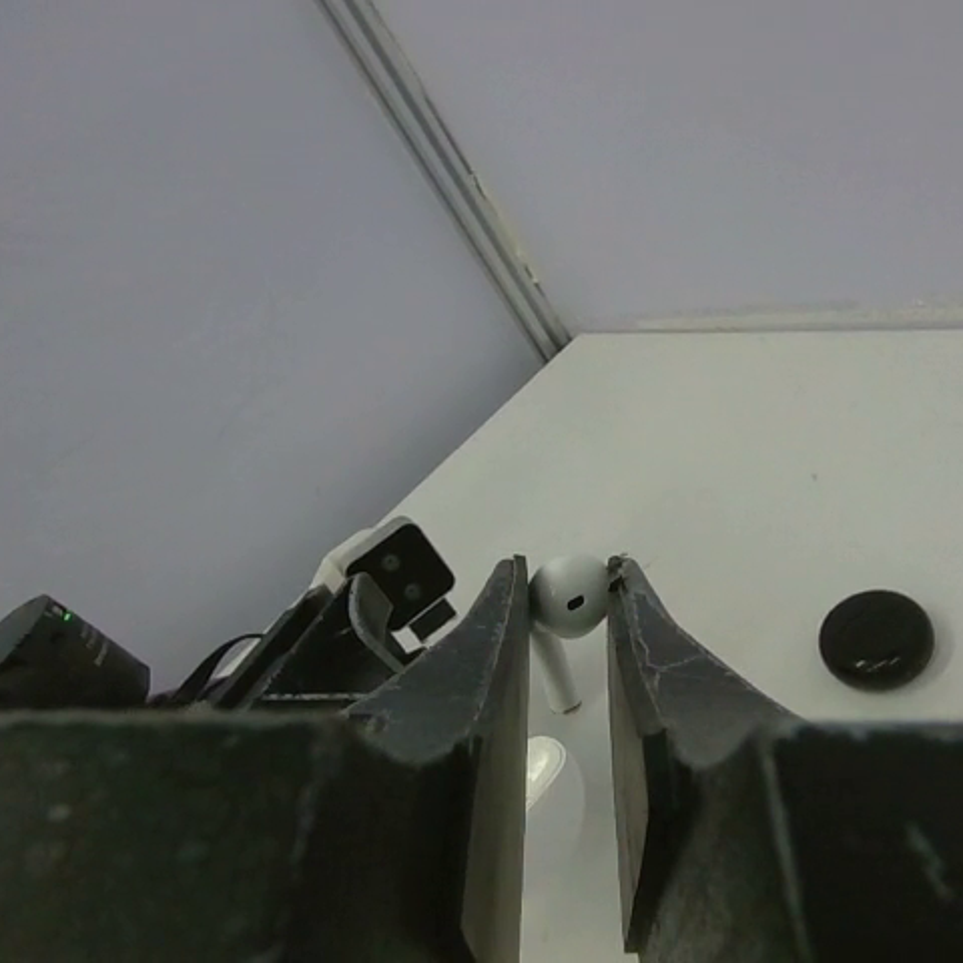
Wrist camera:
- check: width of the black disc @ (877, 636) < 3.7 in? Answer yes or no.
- yes
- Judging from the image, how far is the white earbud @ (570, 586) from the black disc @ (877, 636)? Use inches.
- 9.6 in
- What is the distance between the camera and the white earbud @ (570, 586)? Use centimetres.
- 13.8 cm
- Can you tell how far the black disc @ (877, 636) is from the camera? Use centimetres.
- 33.8 cm
